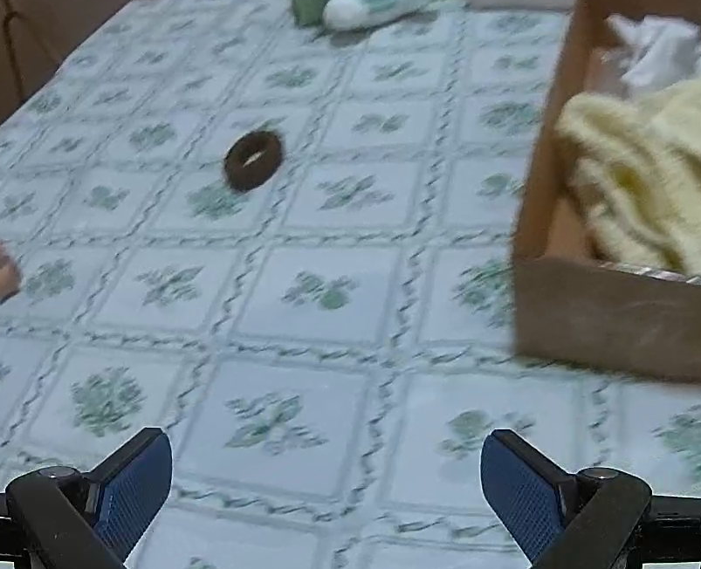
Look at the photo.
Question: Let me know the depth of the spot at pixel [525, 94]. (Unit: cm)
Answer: 46.6 cm

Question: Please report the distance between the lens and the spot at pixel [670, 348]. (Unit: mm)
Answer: 259 mm

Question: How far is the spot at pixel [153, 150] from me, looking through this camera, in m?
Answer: 0.517 m

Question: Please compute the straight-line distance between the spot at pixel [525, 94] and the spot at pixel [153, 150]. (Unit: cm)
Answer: 30.1 cm

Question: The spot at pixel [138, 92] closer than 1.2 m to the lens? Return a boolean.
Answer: True

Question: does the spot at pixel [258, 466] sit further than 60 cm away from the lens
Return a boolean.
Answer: False

